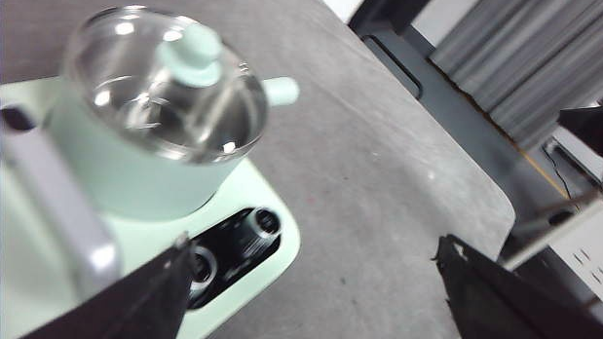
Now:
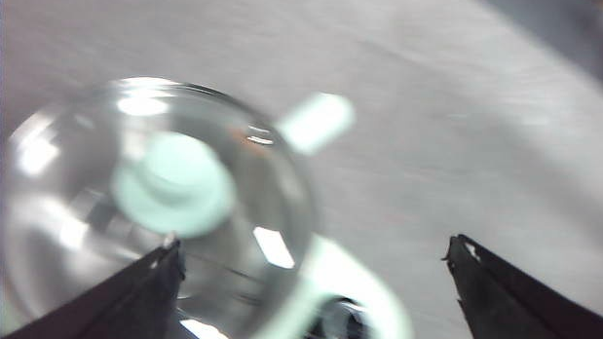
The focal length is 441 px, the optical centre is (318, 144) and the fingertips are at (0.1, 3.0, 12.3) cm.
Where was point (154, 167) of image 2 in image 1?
[185, 40]
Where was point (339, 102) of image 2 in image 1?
[295, 86]
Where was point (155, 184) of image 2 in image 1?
[183, 47]
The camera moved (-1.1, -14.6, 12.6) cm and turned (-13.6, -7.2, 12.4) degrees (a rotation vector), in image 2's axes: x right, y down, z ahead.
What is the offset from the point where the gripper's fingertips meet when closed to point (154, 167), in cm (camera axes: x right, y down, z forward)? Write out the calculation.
Same point in image 1: (185, 40)
Lens distortion: small
Without the rotation = (185, 40) rotated by (13.6, 7.2, -12.4) degrees = (204, -45)
Parallax in y = -45 − 167 = -212 px
Pixels from centre = -45 − 144 = -189 px
Depth = (focal length × move down − pixels from centre × move ahead) ÷ parallax = (441 × (-14.6) − (-189) × 12.6) ÷ (-212) = (-6438.6 − (-2381.4)) ÷ (-212) = -4057.2 ÷ (-212) = 19.1 cm
Right of the camera = (x − centre x) × depth ÷ focal length = (154 − 318) × 19.1 ÷ 441 = -7.1 cm
Down from the camera = (y − centre y) × depth ÷ focal length = (167 − 144) × 19.1 ÷ 441 = 1.0 cm
Offset = (right, down, depth) − fingertips = (-7.1, 1.0, 19.1) − (0.1, 3.0, 12.3) = (-7.2, -2.0, 6.8) cm
Between the fingers? no
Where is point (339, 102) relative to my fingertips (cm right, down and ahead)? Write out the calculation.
Same point in image 1: (295, 86)
Lens distortion: small
Without the rotation = (295, 86) rotated by (13.6, 7.2, -12.4) degrees = (326, -25)
Parallax in y = -25 − 102 = -127 px
Pixels from centre = -25 − 144 = -169 px
Depth = (focal length × move down − pixels from centre × move ahead) ÷ parallax = (441 × (-14.6) − (-169) × 12.6) ÷ (-127) = (-6438.6 − (-2129.4)) ÷ (-127) = -4309.2 ÷ (-127) = 33.9 cm
Right of the camera = (x − centre x) × depth ÷ focal length = (339 − 318) × 33.9 ÷ 441 = 1.6 cm
Down from the camera = (y − centre y) × depth ÷ focal length = (102 − 144) × 33.9 ÷ 441 = -3.2 cm
Offset = (right, down, depth) − fingertips = (1.6, -3.2, 33.9) − (0.1, 3.0, 12.3) = (1.5, -6.2, 21.6) cm
Between the fingers? no
